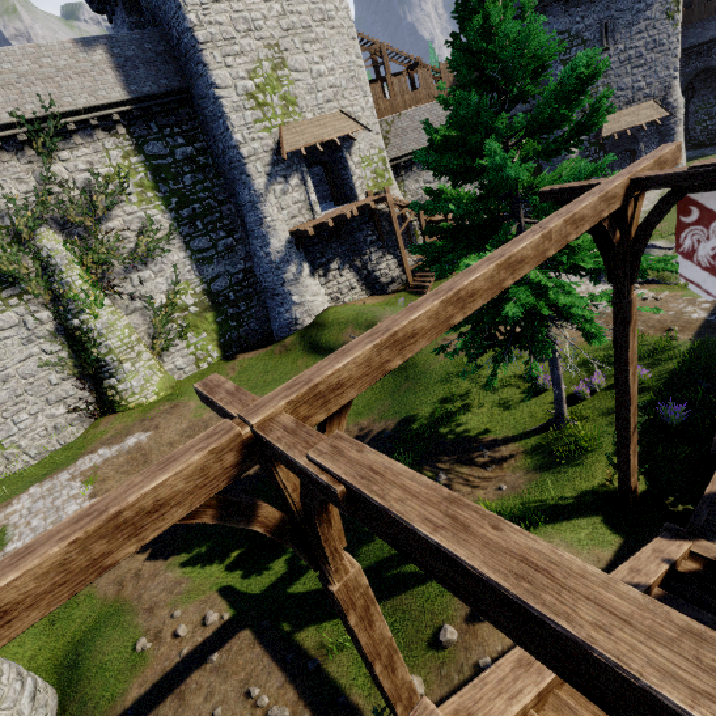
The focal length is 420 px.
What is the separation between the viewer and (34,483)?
17903 millimetres

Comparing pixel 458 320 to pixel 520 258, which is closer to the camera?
pixel 458 320

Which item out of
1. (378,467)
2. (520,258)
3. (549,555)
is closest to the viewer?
(549,555)

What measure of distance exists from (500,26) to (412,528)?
924 centimetres

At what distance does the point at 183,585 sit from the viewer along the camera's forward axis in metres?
11.1

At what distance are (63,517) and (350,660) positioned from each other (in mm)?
12768

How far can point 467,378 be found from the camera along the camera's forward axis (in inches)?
591

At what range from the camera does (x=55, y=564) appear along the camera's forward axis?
7.71 feet

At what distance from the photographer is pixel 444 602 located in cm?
799

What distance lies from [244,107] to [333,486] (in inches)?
936

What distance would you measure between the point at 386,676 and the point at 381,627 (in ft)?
2.24

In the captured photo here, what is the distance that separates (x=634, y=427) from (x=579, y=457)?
2533 mm

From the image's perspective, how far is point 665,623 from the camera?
117cm

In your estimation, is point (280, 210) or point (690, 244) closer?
point (690, 244)

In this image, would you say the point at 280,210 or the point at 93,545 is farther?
the point at 280,210

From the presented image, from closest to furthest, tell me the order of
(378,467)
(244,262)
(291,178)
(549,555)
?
(549,555)
(378,467)
(291,178)
(244,262)

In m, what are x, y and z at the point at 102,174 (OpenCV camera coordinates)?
(-12.38, -8.88, 20.56)

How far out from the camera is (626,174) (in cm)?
583

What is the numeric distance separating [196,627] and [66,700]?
3151 mm

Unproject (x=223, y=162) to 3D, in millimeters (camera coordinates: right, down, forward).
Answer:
(-7320, -10599, 23005)

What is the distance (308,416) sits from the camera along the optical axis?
318cm

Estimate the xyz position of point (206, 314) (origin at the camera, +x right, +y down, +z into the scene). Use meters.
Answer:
(-8.90, -2.52, 24.74)

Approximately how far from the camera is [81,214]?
20.3 m
